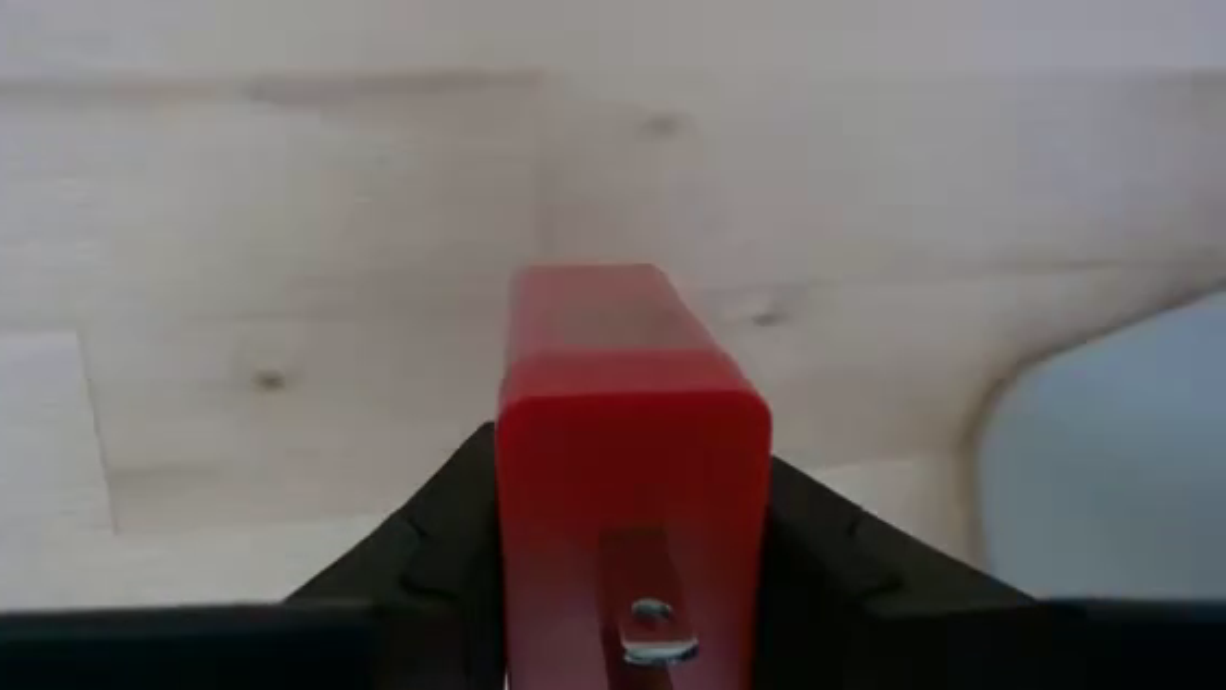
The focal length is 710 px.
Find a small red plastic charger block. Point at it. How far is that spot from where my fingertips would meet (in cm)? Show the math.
Where the fingertips would meet: pixel (600, 448), depth ≈ 11.0 cm
Small red plastic charger block: pixel (632, 429), depth ≈ 7.0 cm
Ahead = object depth - fingertip depth = 7.0 - 11.0 = -4.0 cm
Right of the fingertips ≈ 0.0 cm
Down from the fingertips ≈ -0.9 cm
Straight-line distance = √(ahead² + right² + down²) = √((-4.0)² + 0.0² + (-0.9)²) = 4.1 cm
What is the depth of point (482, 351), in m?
0.16
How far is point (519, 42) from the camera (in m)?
0.14
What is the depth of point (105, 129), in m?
0.13
